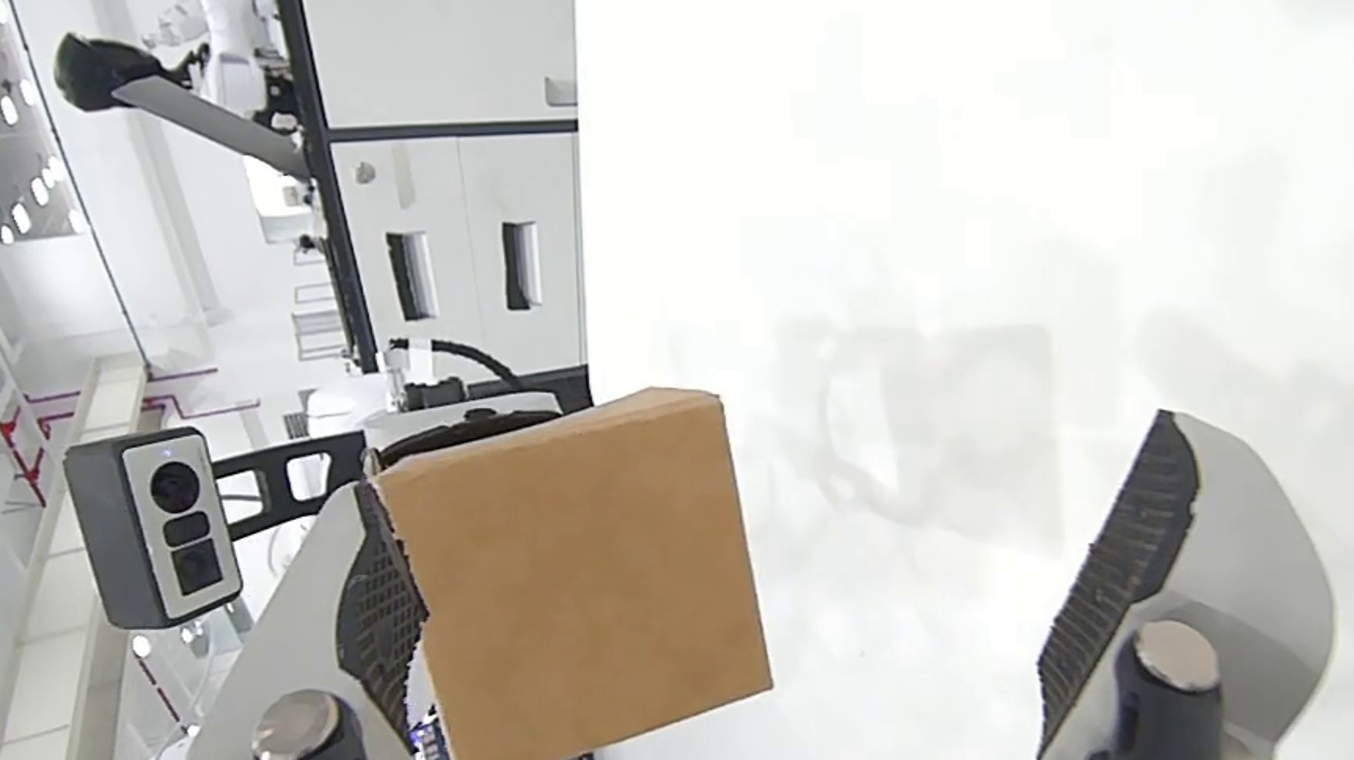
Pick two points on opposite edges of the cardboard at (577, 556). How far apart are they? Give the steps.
Actual span ≈ 8.2 cm
Opposite edges: (540, 425), (629, 736)
Span in pixels = √((629 - 540)² + (736 - 425)²) = 323 px
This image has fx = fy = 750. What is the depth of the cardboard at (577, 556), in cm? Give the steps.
Depth = focal length · actual span / span in pixels = 750 · 8.2 / 323 = 19.0 cm
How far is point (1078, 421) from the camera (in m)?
0.25
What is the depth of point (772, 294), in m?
0.41
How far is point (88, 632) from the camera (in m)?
4.71
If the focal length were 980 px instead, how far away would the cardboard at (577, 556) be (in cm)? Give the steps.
Depth = focal length · actual span / span in pixels = 980 · 8.2 / 323 = 24.9 cm
